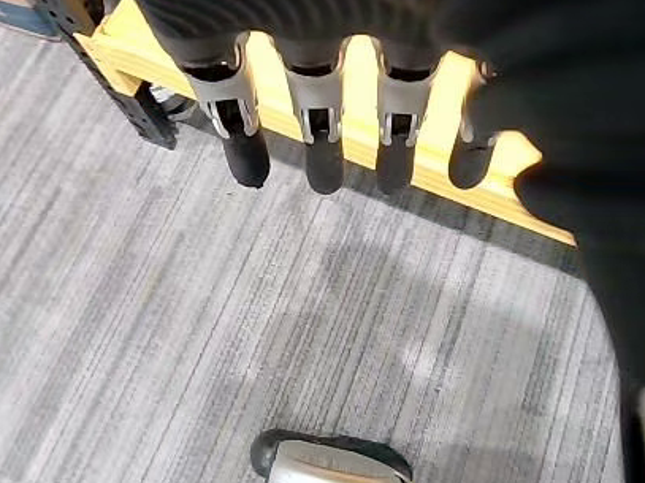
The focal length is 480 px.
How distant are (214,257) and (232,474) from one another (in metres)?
0.25

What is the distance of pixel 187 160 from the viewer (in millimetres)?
657

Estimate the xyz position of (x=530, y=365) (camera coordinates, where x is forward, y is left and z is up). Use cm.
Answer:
(54.3, -24.6, -14.6)

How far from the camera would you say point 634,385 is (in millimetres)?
60

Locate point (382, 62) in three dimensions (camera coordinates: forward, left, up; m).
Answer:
(0.131, -0.017, 0.048)

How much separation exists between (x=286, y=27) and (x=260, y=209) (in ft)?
1.78

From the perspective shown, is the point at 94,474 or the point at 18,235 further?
the point at 18,235

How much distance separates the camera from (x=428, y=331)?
1.841 ft

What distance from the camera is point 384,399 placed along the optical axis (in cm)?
54.0

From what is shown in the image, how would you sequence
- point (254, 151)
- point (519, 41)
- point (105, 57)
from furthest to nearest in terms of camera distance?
point (105, 57) → point (254, 151) → point (519, 41)

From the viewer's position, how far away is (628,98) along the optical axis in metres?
0.05

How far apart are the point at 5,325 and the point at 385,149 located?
0.61 metres

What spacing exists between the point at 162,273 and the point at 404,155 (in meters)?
0.50

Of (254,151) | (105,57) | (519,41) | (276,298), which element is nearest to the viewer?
(519,41)

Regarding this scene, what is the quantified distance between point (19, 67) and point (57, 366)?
0.44m

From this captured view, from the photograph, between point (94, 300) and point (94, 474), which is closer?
point (94, 474)

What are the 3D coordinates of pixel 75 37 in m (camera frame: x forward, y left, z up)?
(0.506, 0.244, 0.202)

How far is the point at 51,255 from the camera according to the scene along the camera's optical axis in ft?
2.06

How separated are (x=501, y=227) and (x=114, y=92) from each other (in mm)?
490

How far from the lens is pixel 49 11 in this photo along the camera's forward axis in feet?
1.60

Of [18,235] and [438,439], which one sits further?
[18,235]

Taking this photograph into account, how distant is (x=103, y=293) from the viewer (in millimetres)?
604

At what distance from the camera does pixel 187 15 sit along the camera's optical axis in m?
0.09
